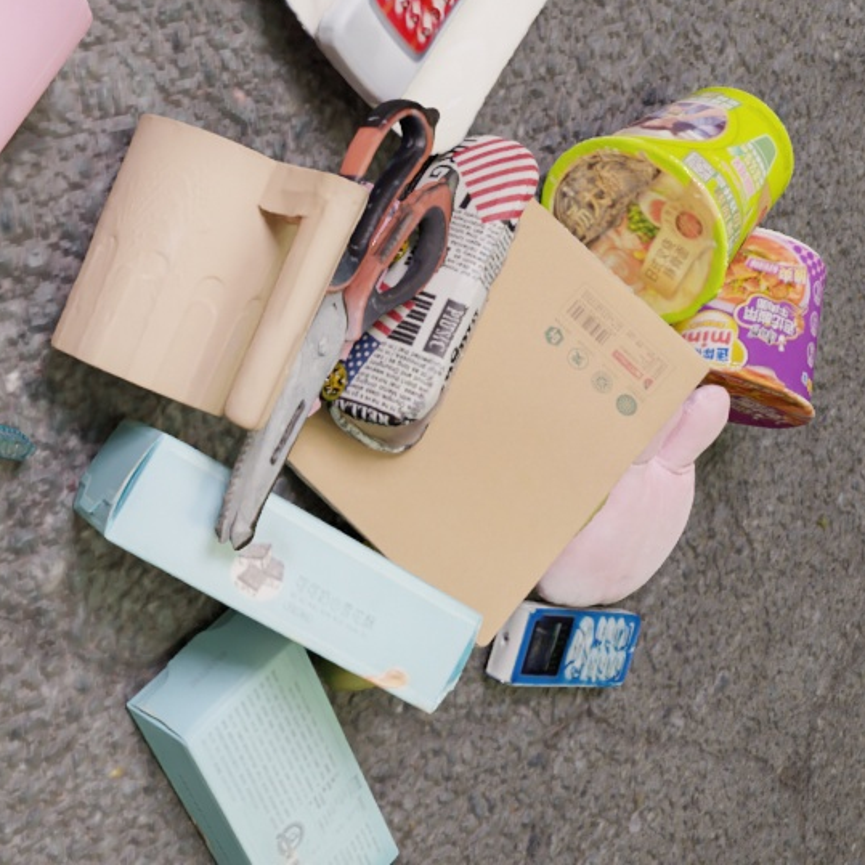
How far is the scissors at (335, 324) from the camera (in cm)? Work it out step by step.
Edges: (404, 100), (244, 546)
Physical size across the view ~ 20.5 cm
Apparent size = sqrt((404 - 244)**2 + (546 - 100)**2) = 474 px
Focal length ~ 1470 px
Depth = focal length * physical size / apparent size = 1470 * 20.5 / 474 = 63.6 cm
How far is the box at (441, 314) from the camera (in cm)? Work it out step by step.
Edges: (503, 138), (362, 444)
Physical size across the view ~ 16.3 cm
Apparent size = sqrt((503 - 362)**2 + (444 - 138)**2) = 337 px
Depth = focal length * physical size / apparent size = 1470 * 16.3 / 337 = 71.1 cm
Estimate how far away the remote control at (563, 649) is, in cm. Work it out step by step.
Edges: (493, 641), (634, 653)
Physical size across the view ~ 8.6 cm
Apparent size = sqrt((634 - 493)**2 + (653 - 641)**2) = 142 px
Depth = focal length * physical size / apparent size = 1470 * 8.6 / 142 = 89.0 cm
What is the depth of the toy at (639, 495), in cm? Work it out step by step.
Edges: (726, 390), (555, 604)
Physical size across the view ~ 16.1 cm
Apparent size = sqrt((726 - 555)**2 + (604 - 390)**2) = 274 px
Depth = focal length * physical size / apparent size = 1470 * 16.1 / 274 = 86.4 cm
